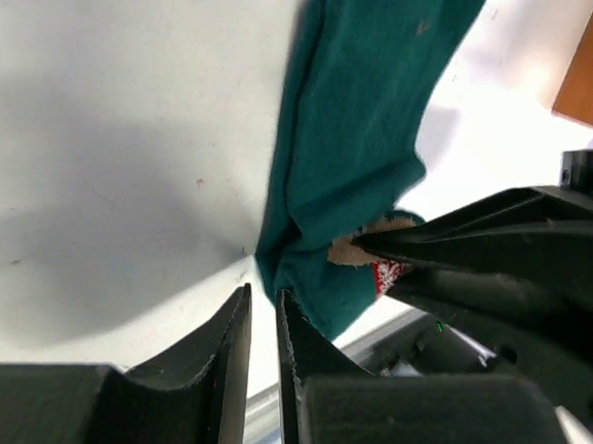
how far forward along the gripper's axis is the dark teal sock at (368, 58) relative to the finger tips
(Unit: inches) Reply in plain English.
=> 2.4 inches in the pointing direction.
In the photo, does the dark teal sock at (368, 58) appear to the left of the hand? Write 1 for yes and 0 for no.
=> 0
